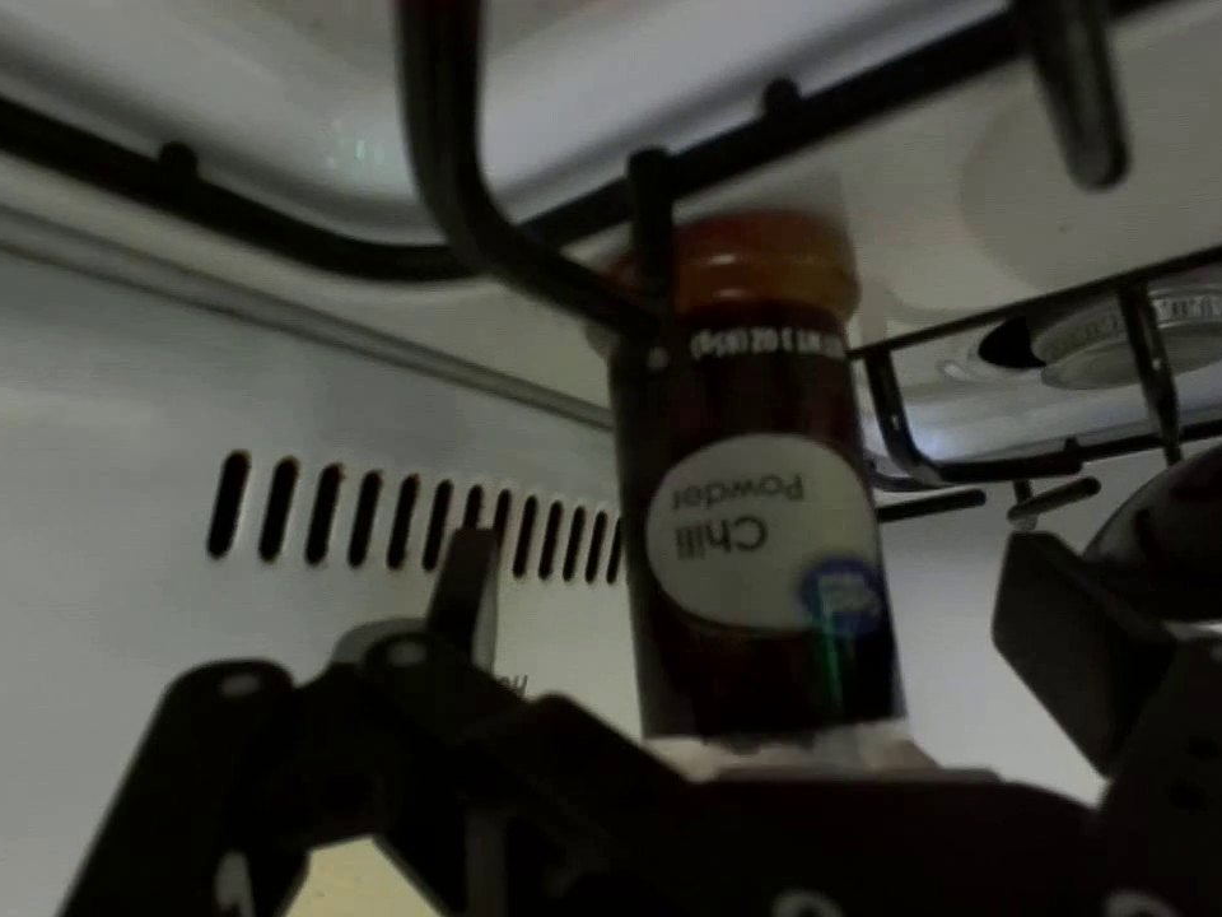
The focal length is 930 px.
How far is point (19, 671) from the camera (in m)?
0.140
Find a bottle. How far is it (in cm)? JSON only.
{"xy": [764, 641], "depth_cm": 13.4}
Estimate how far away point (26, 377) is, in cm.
13.7
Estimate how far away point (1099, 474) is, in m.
0.393
